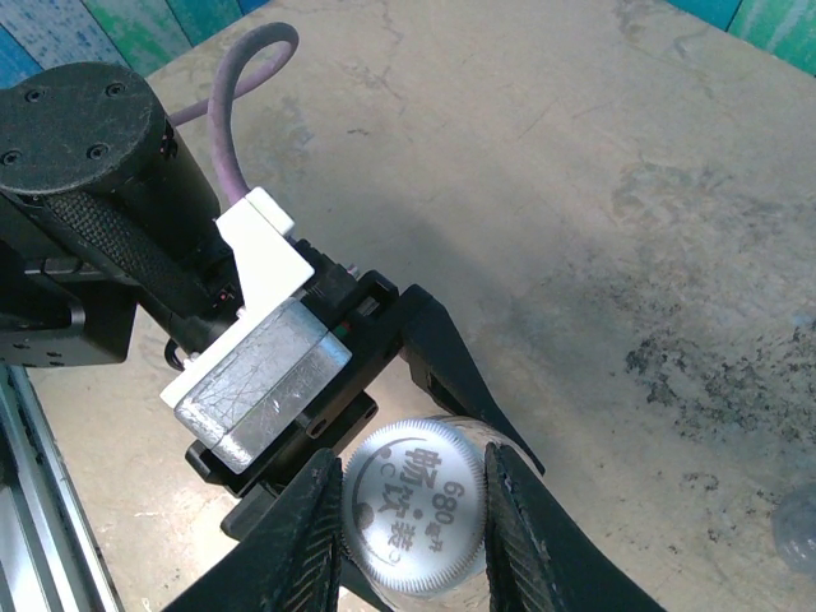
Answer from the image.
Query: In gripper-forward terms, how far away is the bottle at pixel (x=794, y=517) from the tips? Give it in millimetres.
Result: 143mm along the approach axis.
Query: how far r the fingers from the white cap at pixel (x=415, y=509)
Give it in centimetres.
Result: 0.7cm away.
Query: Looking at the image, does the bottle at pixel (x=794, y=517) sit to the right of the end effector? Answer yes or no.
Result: Yes.
